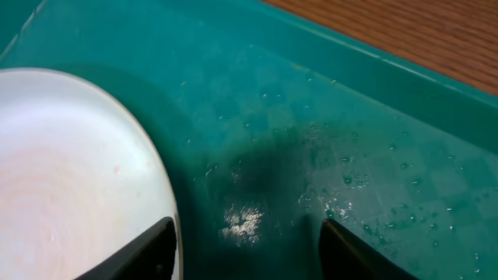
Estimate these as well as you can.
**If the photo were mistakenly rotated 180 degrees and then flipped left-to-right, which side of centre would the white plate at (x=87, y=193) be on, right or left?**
Left.

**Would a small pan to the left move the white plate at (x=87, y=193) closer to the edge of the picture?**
No.

